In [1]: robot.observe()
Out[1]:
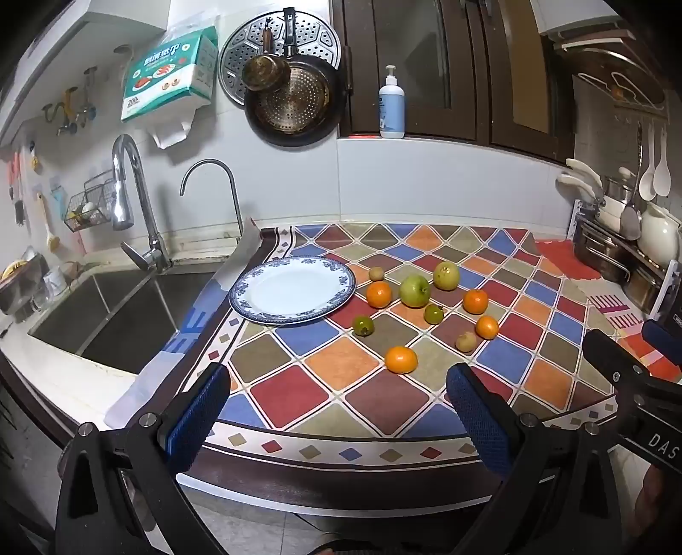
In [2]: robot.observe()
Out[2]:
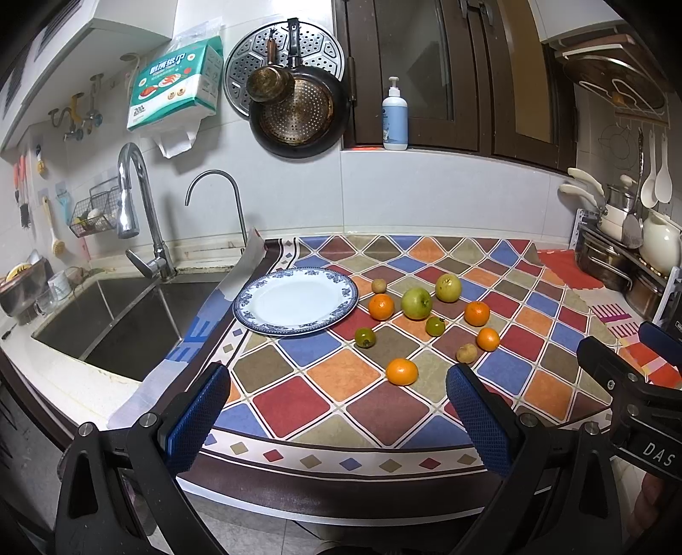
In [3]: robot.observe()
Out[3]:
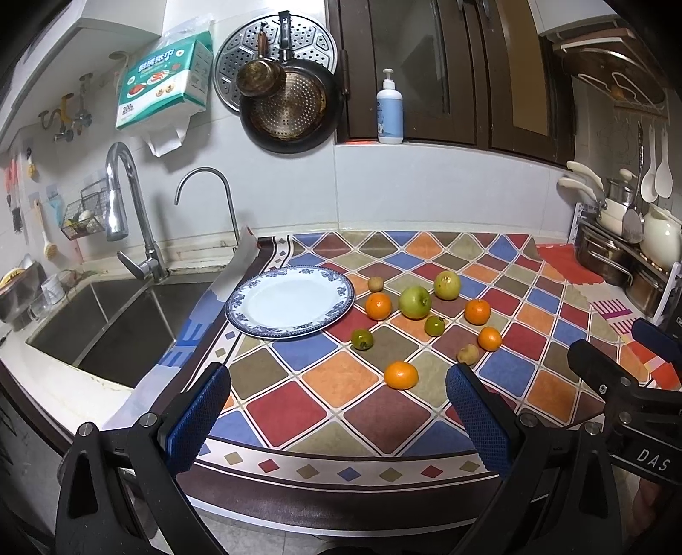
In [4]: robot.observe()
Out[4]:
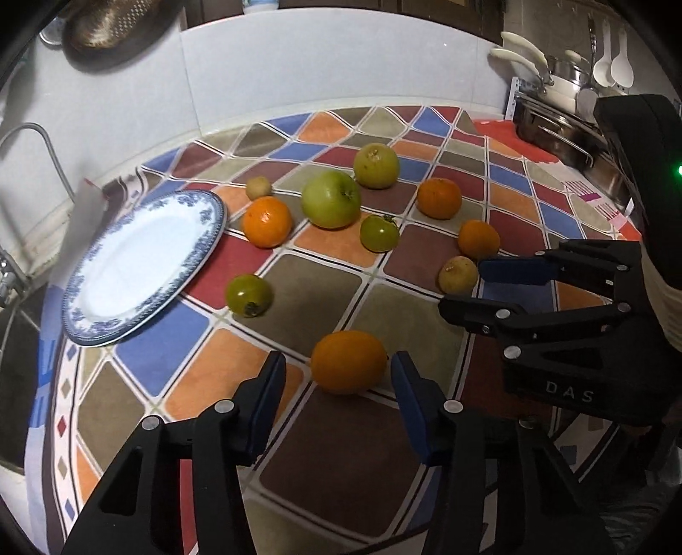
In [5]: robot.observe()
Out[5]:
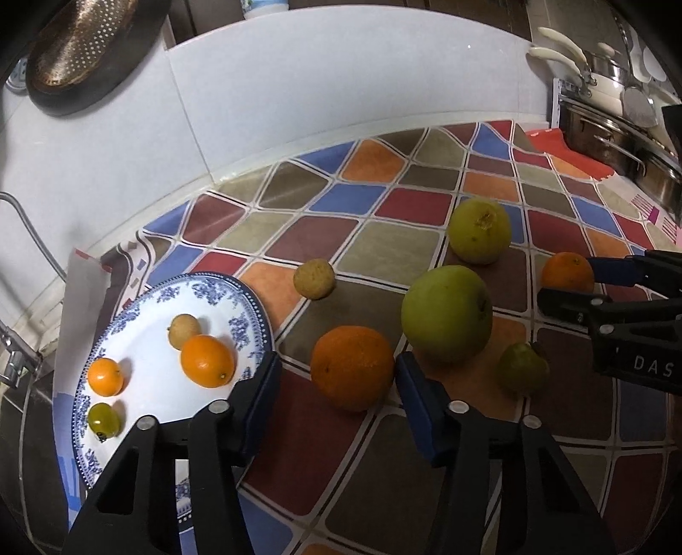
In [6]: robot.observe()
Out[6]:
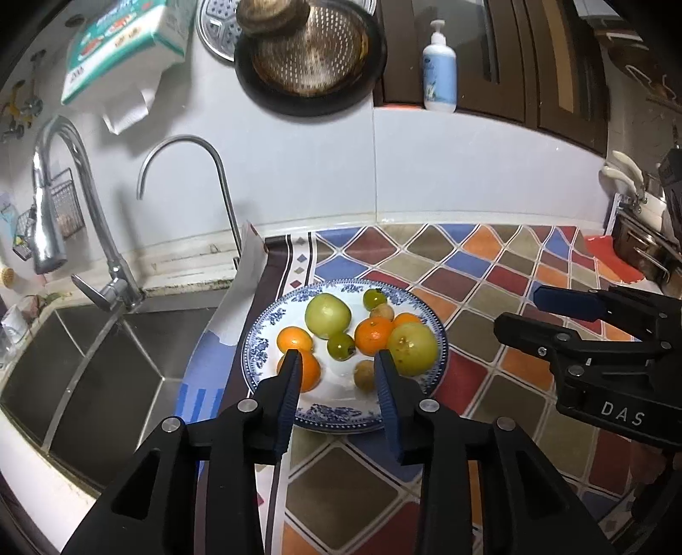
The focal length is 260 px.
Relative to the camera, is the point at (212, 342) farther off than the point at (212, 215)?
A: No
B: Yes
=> A
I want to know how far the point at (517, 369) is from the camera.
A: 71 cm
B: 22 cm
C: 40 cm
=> B
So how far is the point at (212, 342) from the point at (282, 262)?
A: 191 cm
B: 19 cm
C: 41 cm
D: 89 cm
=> B
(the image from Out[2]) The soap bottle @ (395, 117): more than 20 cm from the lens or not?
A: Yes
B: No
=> A
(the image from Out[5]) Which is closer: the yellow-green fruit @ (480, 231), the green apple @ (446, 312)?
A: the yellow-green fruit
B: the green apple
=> B
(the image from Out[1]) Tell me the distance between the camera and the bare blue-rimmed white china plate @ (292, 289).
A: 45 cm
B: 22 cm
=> A
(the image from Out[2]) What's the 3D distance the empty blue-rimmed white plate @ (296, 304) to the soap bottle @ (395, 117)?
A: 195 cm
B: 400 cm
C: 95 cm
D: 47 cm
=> D
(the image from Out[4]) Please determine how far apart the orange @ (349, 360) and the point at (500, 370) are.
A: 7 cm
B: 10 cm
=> B
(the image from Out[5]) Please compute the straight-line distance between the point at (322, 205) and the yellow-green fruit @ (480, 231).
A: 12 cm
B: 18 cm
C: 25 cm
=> B
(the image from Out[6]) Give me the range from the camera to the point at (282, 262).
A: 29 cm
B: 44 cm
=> B
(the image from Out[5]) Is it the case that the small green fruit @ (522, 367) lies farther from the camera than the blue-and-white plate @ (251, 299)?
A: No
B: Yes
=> A
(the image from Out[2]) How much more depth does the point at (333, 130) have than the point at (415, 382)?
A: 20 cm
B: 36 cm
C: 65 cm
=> A
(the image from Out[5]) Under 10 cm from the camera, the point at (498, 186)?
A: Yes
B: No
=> B
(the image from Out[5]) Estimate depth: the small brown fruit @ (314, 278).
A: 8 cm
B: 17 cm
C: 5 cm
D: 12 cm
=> B
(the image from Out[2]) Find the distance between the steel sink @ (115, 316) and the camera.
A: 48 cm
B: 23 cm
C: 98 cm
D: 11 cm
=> A
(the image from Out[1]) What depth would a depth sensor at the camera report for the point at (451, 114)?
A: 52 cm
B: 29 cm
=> A
